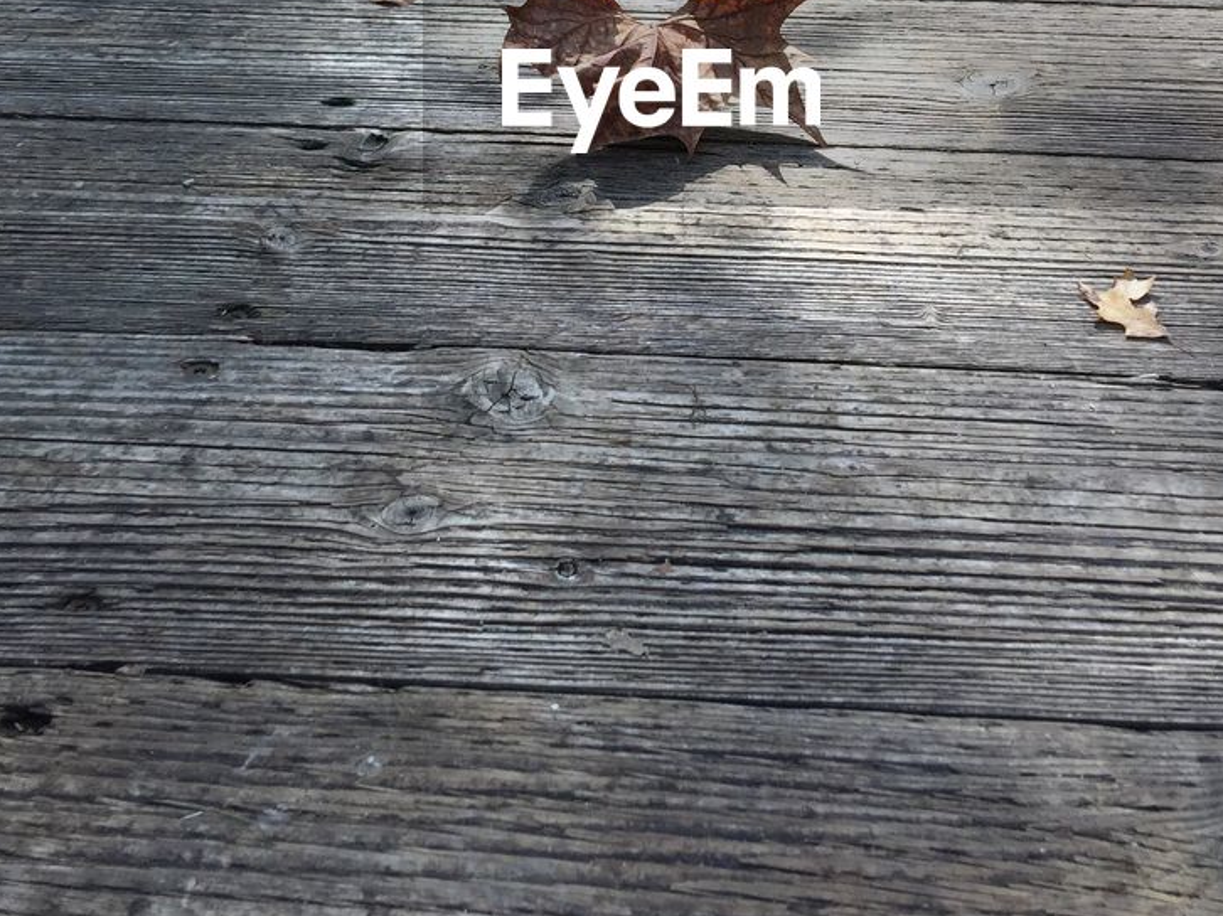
the brown maple leaf at (644, 42) depth (from camera): 1.26 meters
